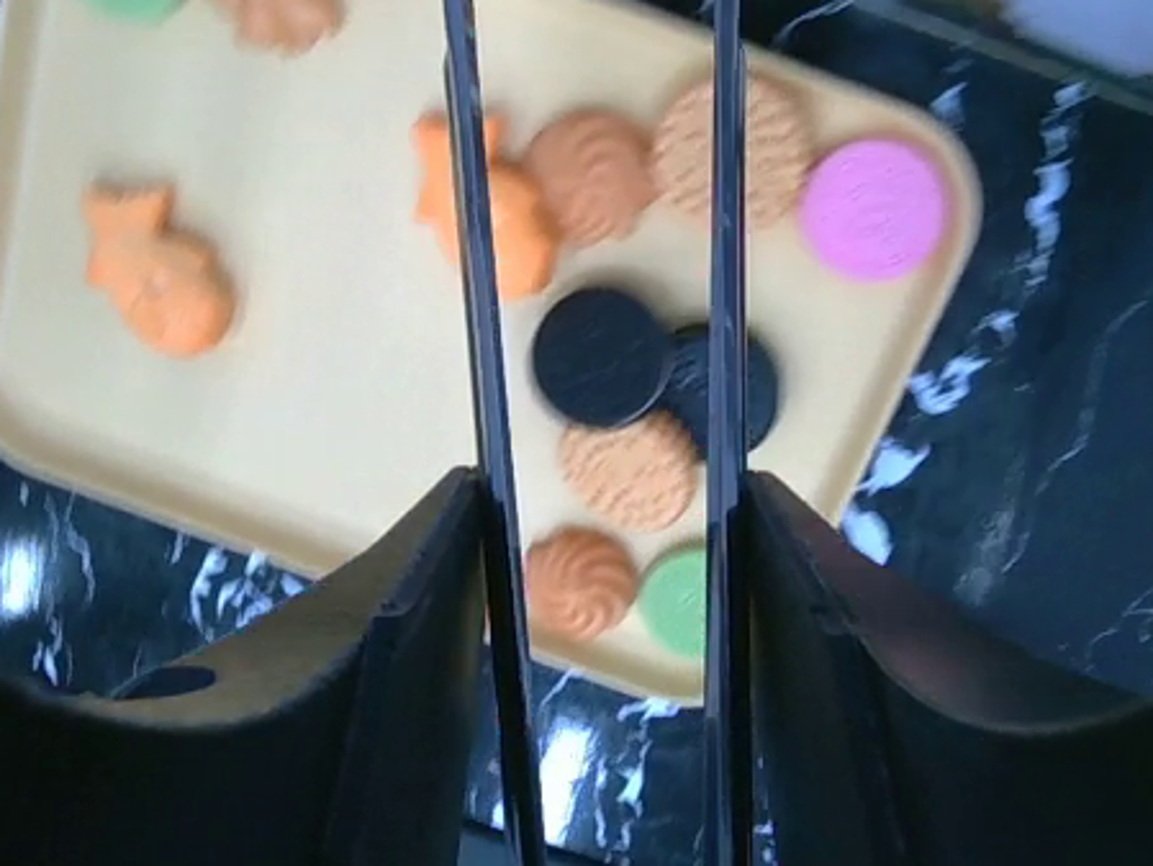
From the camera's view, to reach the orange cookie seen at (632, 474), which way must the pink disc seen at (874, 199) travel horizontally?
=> Left
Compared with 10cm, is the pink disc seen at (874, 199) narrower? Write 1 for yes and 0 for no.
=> 1
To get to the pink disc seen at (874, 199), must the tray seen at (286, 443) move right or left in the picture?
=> Right
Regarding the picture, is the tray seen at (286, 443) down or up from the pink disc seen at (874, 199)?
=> Down
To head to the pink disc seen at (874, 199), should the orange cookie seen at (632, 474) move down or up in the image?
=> Up
